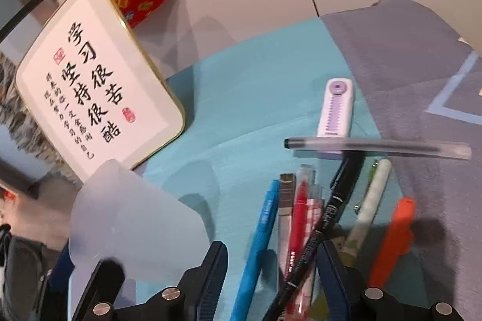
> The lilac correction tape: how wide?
Approx. 2.5 cm.
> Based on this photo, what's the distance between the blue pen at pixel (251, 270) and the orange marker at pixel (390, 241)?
Approx. 9.6 cm.
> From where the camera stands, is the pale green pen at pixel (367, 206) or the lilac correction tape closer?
The pale green pen.
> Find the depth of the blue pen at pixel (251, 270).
Approx. 16.5 cm.
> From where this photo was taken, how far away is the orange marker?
Approx. 13.7 cm.
